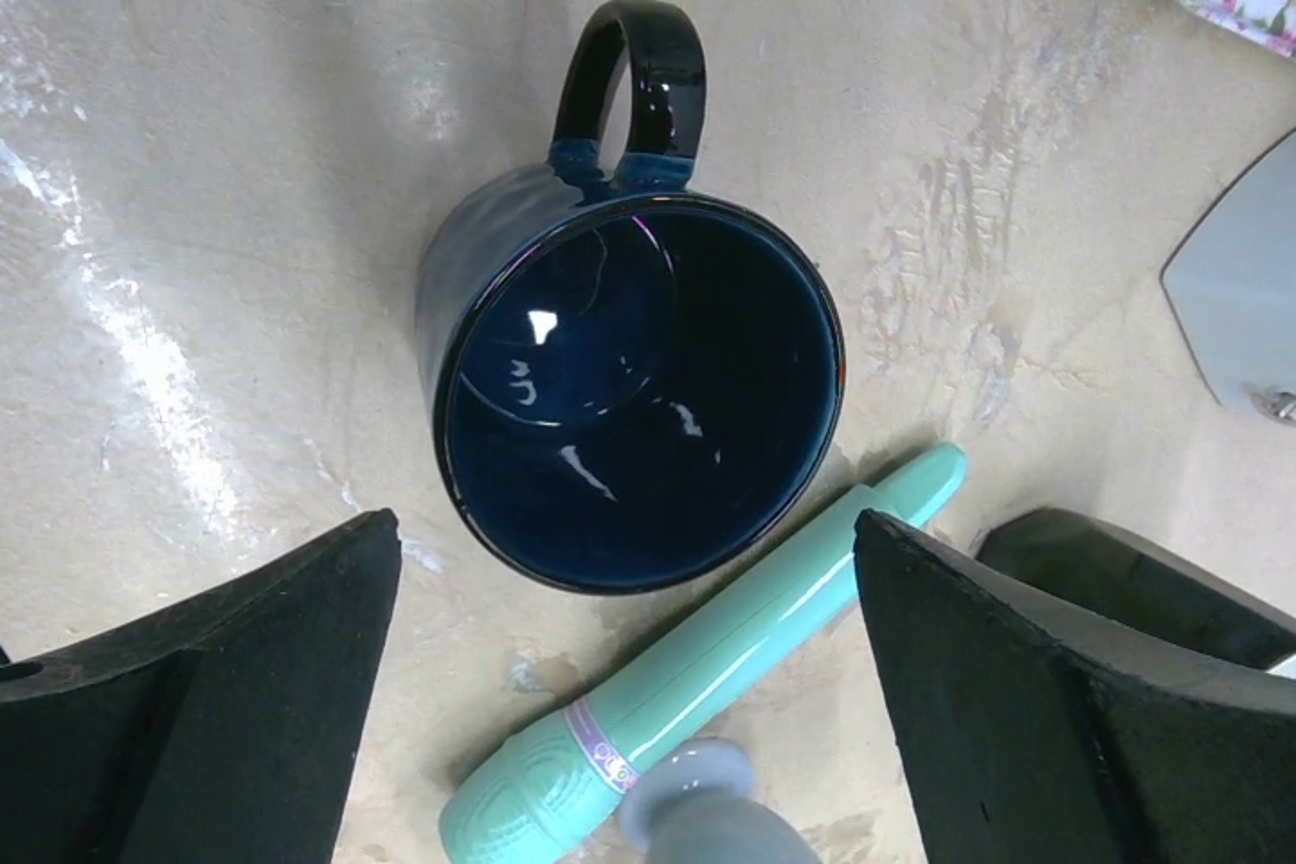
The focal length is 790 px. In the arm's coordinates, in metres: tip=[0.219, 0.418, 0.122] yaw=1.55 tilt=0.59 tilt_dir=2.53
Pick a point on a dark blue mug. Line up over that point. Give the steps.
Dark blue mug: at (630, 387)
Where the gripper would land: (528, 451)
Offset right in the image ≈ 0.038 m
Offset up in the image ≈ 0.010 m
Image right, in the arm's axes = (cos(yaw), sin(yaw)) = (cos(1.55), sin(1.55)) = (0.021, 1.000)
Image up, in the arm's axes = (-sin(yaw), cos(yaw)) = (-1.000, 0.021)
Move = offset right · image right + offset up · image up = 0.038 · (0.021, 1.000) + 0.010 · (-1.000, 0.021) = (-0.009, 0.038) m
Target = tip + move = (0.219, 0.418) + (-0.009, 0.038) = (0.210, 0.456) m
Length of the move = √((-0.009)² + 0.038²) = 0.039 m
Lined up before moving (within 0.02 m)? 0.039 ≥ 0.02, so no
